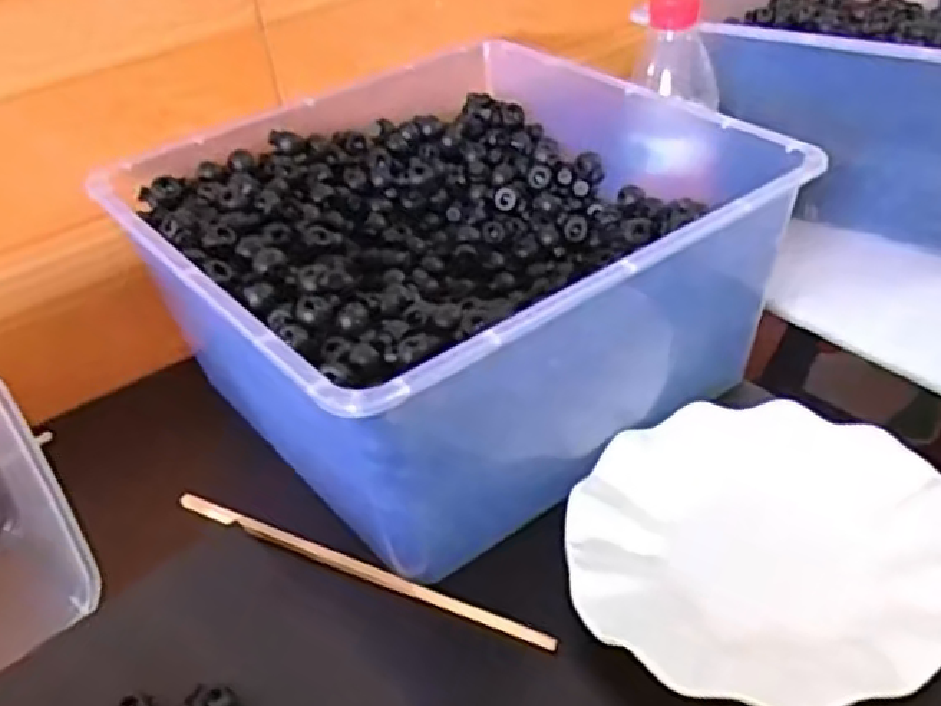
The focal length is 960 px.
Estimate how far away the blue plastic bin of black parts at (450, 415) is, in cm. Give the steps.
Edge pixels: (314, 490), (822, 150)
Physical size ~ 35.8 cm
Apparent size = sqrt((822 - 314)**2 + (490 - 150)**2) = 611 px
Depth = focal length * physical size / apparent size = 960 * 35.8 / 611 = 56.2 cm
